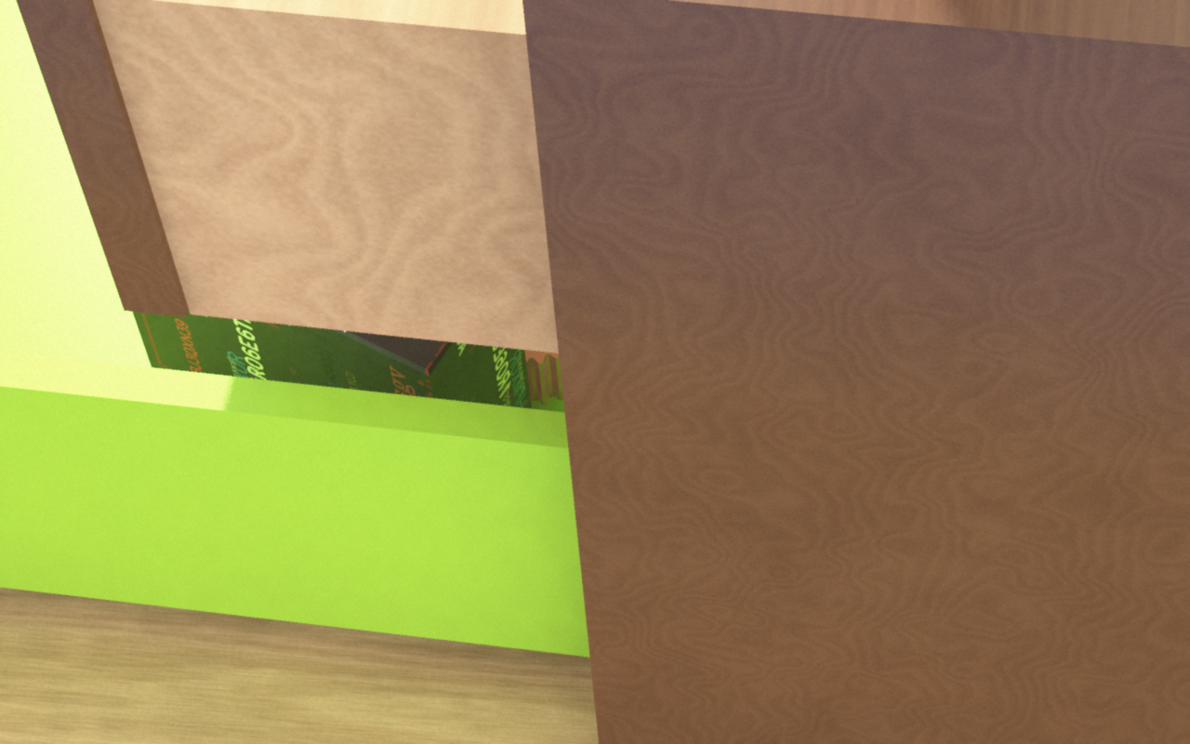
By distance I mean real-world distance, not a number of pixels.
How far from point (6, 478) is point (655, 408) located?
172mm

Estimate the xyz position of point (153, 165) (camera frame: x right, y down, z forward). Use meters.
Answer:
(-0.076, -0.036, 0.471)

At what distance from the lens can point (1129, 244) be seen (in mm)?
414

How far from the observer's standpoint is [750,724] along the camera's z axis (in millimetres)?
583

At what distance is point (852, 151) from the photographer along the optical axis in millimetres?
404

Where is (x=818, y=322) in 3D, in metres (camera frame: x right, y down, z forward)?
(0.036, -0.008, 0.445)

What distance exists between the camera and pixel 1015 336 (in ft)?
1.44

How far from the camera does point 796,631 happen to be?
0.54 metres

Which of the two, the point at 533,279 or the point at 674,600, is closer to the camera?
the point at 533,279

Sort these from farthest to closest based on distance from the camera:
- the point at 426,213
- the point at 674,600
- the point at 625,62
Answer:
1. the point at 674,600
2. the point at 426,213
3. the point at 625,62

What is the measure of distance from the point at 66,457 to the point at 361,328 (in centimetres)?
9.4

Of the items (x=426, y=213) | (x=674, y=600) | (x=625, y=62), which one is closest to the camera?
(x=625, y=62)

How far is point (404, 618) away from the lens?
2.001ft

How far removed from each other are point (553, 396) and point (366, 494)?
0.305 ft

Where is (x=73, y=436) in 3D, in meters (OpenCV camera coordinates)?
(-0.107, 0.013, 0.560)

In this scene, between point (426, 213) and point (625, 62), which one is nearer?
point (625, 62)

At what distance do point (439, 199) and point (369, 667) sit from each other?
7.42 inches

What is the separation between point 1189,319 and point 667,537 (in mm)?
125

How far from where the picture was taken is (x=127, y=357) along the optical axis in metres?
0.66

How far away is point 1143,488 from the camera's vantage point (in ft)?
1.56

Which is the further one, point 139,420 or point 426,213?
point 139,420

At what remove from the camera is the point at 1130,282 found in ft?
1.39

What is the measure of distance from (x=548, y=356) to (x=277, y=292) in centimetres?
13.8
